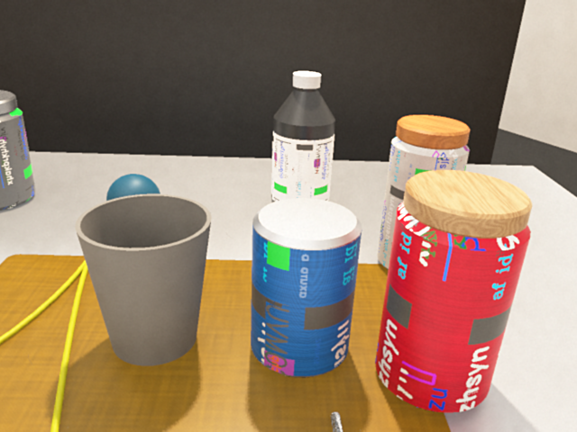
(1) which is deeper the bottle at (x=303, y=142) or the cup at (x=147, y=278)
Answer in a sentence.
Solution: It's the bottle.
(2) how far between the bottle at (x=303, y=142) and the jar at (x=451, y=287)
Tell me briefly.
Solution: Estimated: 0.304 m.
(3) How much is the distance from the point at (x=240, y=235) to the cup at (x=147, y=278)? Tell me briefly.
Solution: Close to 0.236 m.
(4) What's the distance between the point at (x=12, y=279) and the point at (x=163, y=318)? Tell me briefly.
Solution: Straight line: 0.197 m.
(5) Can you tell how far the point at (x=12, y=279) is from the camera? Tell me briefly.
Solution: About 0.467 m from the camera.
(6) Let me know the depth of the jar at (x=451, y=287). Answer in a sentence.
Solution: I'd estimate 0.296 m.
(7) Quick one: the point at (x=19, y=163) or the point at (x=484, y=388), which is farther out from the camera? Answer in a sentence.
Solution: The point at (x=19, y=163) is deeper.
